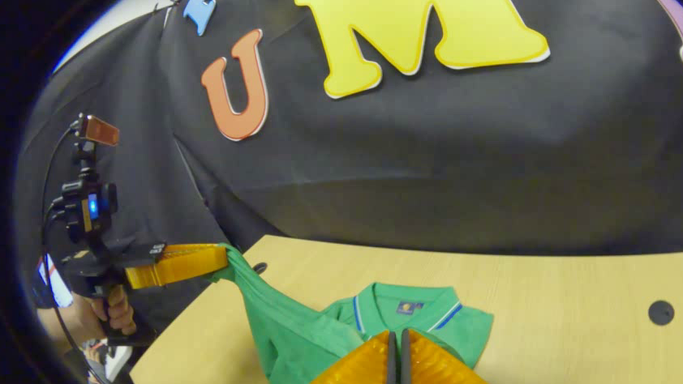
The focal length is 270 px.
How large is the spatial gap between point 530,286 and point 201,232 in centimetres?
98.0

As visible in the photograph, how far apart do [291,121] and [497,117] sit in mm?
379

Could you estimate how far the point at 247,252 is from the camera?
2.415 feet

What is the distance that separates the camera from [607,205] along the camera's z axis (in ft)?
0.729

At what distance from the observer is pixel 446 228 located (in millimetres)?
421

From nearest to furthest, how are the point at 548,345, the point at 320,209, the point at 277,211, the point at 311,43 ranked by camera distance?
the point at 548,345, the point at 311,43, the point at 320,209, the point at 277,211

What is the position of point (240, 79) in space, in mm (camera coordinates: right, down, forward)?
(-261, -313, 545)

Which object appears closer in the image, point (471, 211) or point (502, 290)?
point (502, 290)

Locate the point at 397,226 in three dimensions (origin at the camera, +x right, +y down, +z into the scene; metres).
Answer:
(0.106, 0.075, 0.483)

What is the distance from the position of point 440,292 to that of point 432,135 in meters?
0.270

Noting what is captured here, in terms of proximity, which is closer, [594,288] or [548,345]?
[548,345]

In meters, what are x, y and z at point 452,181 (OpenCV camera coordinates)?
(0.167, -0.022, 0.368)

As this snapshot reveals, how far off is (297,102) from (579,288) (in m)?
0.612

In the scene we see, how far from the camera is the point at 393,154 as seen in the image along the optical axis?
40.8 centimetres

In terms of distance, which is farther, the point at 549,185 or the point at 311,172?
the point at 311,172

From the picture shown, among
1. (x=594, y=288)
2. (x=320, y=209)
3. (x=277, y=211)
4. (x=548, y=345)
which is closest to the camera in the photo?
(x=548, y=345)

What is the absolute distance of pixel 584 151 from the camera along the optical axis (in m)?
0.220

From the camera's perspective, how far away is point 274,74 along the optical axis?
48.0 cm

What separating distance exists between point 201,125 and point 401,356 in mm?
873

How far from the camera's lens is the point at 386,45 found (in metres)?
0.328

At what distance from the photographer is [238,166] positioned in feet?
2.277

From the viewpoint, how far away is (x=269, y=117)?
1.767ft

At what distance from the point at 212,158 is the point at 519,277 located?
88.1 cm
